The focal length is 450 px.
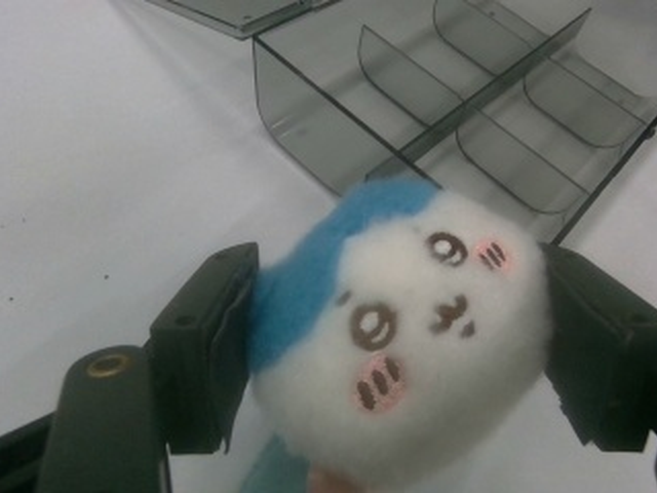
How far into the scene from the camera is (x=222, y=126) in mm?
194

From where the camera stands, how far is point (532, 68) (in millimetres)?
229

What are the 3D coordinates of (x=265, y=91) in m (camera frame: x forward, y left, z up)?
(0.172, 0.024, 0.059)

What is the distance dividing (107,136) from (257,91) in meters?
0.064

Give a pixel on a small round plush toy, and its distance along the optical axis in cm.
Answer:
(405,317), 7.0 cm

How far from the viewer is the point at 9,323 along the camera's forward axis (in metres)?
0.144

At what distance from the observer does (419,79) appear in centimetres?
22.4

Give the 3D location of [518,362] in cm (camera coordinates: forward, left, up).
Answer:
(7.6, -3.3, -2.0)

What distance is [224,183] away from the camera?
0.588ft

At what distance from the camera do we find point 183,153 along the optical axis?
0.184 m

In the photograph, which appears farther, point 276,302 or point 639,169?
point 639,169

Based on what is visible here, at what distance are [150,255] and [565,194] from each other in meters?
0.178

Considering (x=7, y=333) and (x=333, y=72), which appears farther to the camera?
(x=333, y=72)

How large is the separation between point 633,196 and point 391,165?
14.0 cm

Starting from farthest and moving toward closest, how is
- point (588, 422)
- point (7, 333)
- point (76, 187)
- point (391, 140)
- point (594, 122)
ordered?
point (594, 122)
point (391, 140)
point (76, 187)
point (7, 333)
point (588, 422)

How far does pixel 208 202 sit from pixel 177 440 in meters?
0.117

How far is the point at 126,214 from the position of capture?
0.167 meters

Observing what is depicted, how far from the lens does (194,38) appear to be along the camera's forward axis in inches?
8.58
